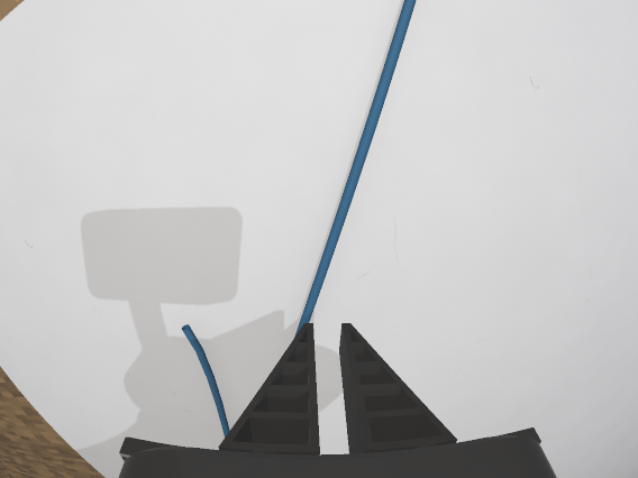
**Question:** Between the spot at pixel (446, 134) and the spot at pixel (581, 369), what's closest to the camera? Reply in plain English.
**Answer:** The spot at pixel (446, 134).

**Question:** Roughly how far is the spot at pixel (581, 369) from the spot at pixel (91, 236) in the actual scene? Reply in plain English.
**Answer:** roughly 12.2in

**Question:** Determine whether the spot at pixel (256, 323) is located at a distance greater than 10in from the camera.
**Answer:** No.

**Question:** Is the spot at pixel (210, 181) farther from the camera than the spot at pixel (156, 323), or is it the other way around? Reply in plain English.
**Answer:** Probably the spot at pixel (156, 323).

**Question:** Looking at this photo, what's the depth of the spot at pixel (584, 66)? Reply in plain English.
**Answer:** Approximately 4.4in.

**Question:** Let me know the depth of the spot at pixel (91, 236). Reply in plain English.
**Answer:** It's roughly 5.3in from the lens.

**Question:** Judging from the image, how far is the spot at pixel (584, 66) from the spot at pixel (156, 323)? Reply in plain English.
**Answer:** It comes to 9.2in.

